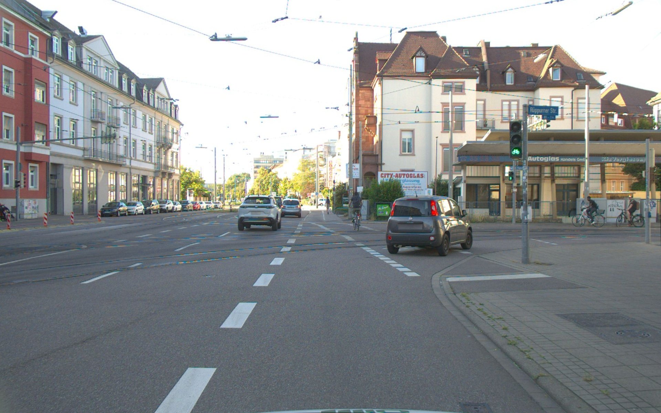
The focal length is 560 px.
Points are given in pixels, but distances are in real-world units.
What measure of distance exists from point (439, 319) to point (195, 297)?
368 cm

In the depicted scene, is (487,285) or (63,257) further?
(63,257)

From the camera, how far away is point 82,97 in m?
55.0

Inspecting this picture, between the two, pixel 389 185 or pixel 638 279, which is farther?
pixel 389 185

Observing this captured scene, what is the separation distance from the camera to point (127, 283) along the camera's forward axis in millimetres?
9588

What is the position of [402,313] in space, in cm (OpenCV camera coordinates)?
(88, 138, 732)

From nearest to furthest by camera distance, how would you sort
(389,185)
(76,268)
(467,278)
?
(467,278)
(76,268)
(389,185)

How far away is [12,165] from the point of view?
42.5 m

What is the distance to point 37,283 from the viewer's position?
9718 millimetres

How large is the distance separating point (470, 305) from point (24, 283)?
7521 millimetres

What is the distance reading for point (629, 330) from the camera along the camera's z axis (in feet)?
19.7

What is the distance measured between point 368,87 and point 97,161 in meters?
29.3

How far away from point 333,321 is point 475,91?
58.2 metres

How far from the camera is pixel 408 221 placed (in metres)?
14.1

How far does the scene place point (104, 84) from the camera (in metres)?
60.5

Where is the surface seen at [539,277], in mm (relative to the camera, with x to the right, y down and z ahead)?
(3735, 1294, 10194)

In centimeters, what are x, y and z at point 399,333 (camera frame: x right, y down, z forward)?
(71, 138, 615)

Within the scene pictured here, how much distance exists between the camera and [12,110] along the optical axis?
4260 centimetres

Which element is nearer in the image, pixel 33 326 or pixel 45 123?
pixel 33 326

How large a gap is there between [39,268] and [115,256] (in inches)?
92.7

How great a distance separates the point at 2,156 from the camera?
1622 inches

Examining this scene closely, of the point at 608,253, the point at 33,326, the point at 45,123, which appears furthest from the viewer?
the point at 45,123

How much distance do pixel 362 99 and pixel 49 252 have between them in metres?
48.2
